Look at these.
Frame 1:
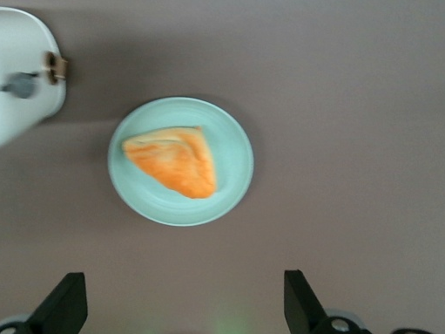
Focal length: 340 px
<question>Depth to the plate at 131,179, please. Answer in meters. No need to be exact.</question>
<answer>It's about 0.49 meters away.</answer>
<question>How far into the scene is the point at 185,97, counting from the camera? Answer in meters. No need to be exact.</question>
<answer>I'd estimate 0.45 meters.</answer>
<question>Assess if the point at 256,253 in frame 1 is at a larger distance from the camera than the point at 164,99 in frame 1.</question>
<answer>Yes</answer>
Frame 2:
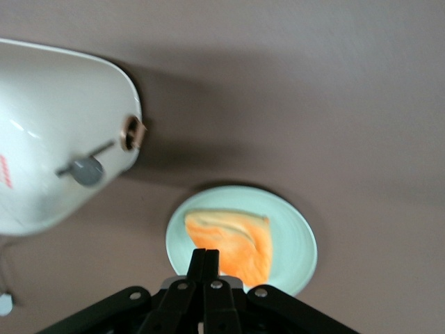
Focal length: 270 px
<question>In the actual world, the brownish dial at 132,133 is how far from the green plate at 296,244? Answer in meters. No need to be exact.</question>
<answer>I'd say 0.25 meters.</answer>
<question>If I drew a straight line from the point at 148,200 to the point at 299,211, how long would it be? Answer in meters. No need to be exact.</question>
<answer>Just about 0.20 meters.</answer>
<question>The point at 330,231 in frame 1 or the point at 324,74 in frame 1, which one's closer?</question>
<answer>It's the point at 324,74 in frame 1.</answer>
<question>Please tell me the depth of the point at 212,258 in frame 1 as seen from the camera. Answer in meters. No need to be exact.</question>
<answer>It's roughly 0.57 meters from the lens.</answer>
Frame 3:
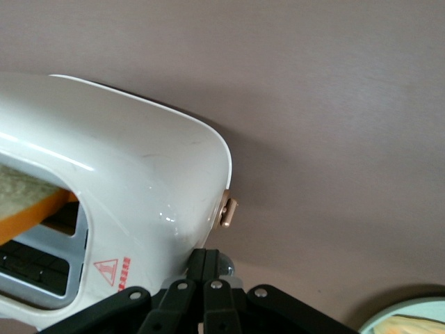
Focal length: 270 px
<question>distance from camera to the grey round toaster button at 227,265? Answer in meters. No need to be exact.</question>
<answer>Depth: 0.14 meters.</answer>
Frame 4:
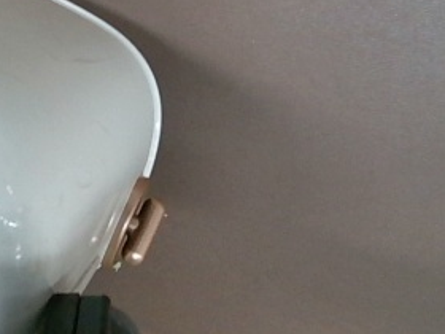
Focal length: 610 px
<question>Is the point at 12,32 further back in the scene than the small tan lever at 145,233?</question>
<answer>No</answer>
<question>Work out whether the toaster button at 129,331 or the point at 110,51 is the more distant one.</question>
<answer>The point at 110,51 is further.</answer>
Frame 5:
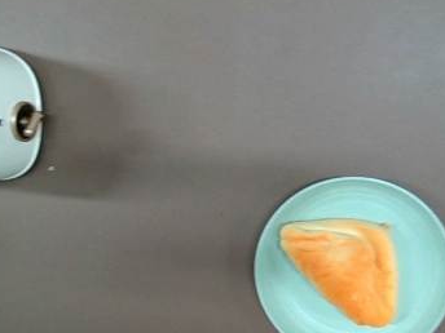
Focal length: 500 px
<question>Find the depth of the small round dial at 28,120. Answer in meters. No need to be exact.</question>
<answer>0.54 meters, roughly.</answer>
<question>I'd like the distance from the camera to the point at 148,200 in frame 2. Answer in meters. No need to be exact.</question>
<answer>That's 0.37 meters.</answer>
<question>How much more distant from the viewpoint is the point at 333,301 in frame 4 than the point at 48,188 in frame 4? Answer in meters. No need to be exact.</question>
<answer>Depth difference is 0.20 meters.</answer>
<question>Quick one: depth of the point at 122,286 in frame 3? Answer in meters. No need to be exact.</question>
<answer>Around 0.16 meters.</answer>
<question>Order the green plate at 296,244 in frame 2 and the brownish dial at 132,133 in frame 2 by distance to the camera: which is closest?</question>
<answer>It's the brownish dial.</answer>
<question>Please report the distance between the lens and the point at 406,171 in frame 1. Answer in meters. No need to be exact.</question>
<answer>Approximately 0.52 meters.</answer>
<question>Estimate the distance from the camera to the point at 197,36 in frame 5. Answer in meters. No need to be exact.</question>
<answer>Somewhere near 0.52 meters.</answer>
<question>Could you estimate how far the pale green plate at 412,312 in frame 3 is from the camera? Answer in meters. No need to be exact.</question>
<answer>Somewhere near 0.30 meters.</answer>
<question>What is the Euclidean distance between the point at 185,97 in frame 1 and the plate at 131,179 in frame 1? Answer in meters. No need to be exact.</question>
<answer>Somewhere around 0.15 meters.</answer>
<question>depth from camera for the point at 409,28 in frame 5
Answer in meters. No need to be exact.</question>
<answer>Somewhere near 0.46 meters.</answer>
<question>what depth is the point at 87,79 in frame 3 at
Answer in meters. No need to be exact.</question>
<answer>I'd say 0.29 meters.</answer>
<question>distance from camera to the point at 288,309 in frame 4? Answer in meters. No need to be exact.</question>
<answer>Around 0.33 meters.</answer>
